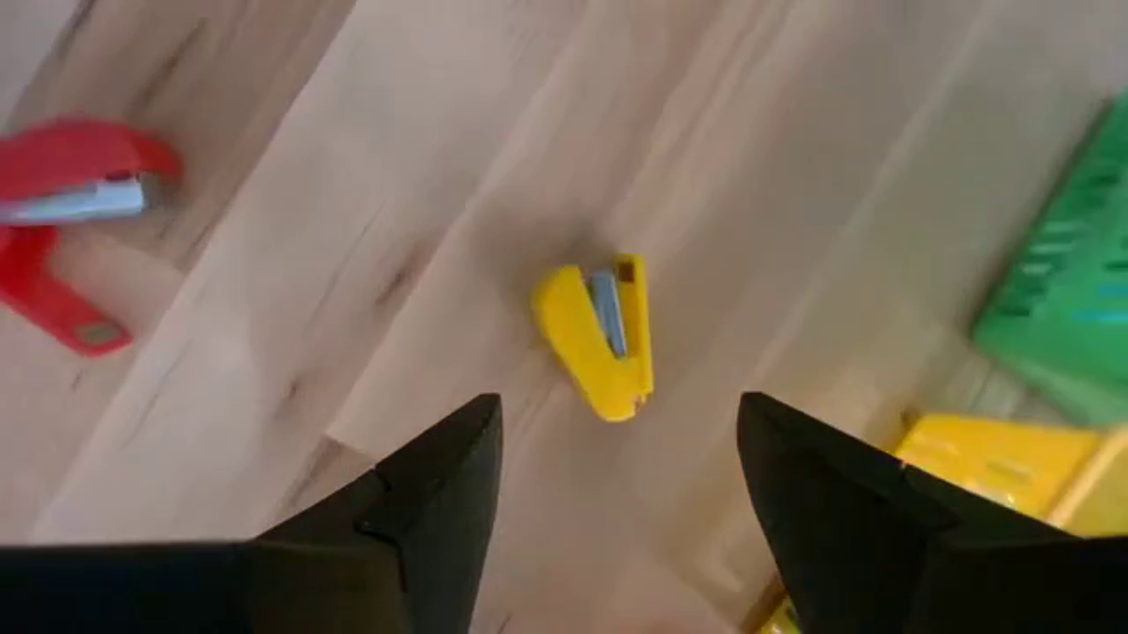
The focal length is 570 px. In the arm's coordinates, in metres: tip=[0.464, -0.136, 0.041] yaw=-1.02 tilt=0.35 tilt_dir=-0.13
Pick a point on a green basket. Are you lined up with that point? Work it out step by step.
Green basket: at (1051, 328)
Spot straight below the gripper: (592, 384)
Offset right in the image ≈ 0.117 m
Offset up in the image ≈ 0.013 m
Image right, in the arm's axes = (cos(yaw), sin(yaw)) = (cos(-1.02), sin(-1.02)) = (0.523, -0.852)
Image up, in the arm's axes = (-sin(yaw), cos(yaw)) = (0.852, 0.523)
Move = offset right × image right + offset up × image up = 0.117 × (0.523, -0.852) + 0.013 × (0.852, 0.523) = (0.072, -0.093) m
New position = tip + move = (0.464, -0.136) + (0.072, -0.093) = (0.536, -0.229) m
Distance to move = √(0.072² + (-0.093)²) = 0.118 m
Lined up (within 0.02 m)? 0.118 ≥ 0.02, so no
